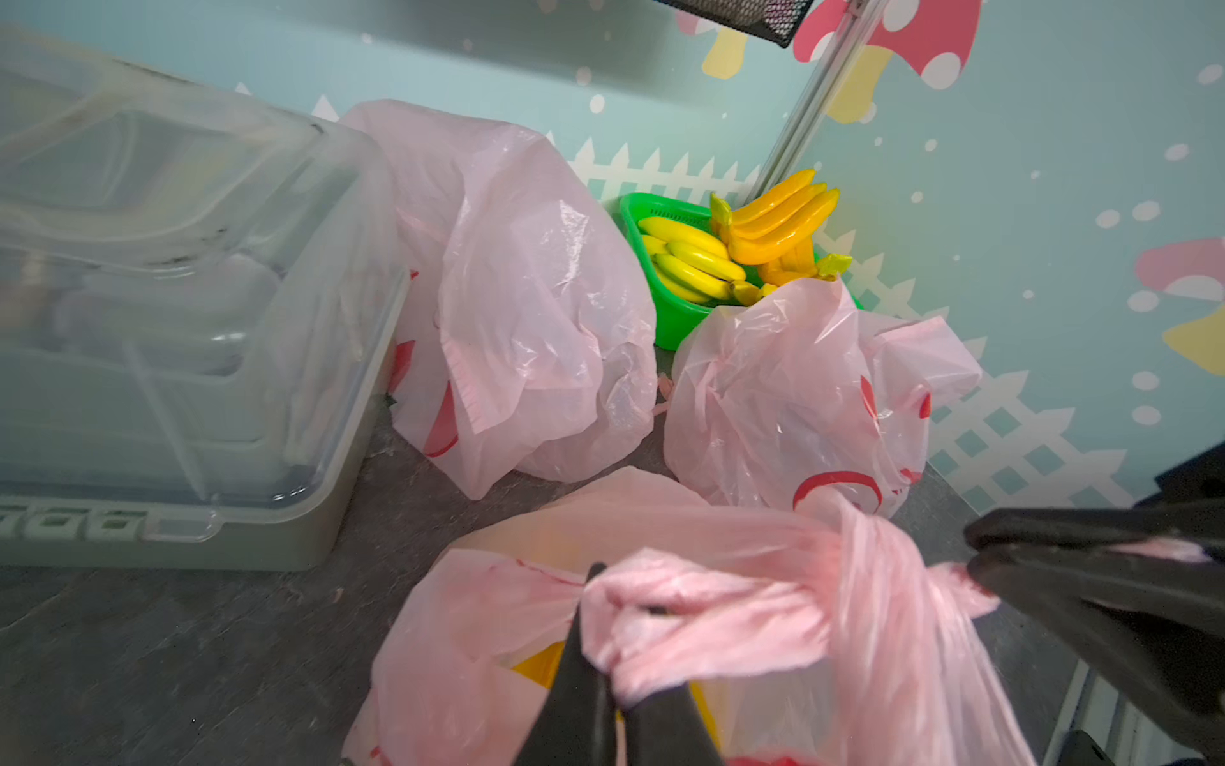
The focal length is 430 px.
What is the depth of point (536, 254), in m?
0.29
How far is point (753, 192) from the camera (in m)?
0.84
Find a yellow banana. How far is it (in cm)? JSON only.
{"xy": [674, 267], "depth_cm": 63.1}
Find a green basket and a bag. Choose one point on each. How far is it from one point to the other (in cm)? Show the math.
Green basket: pixel (678, 315), depth ≈ 52.8 cm
Bag: pixel (810, 384), depth ≈ 34.8 cm
Difference across the image ≈ 11.1 cm
Depth difference = 52.8 - 34.8 = 18.0 cm
Total distance = √(difference across the image² + depth difference²) = √(11.1² + 18.0²) = 21.1 cm
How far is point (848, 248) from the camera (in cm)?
73.8
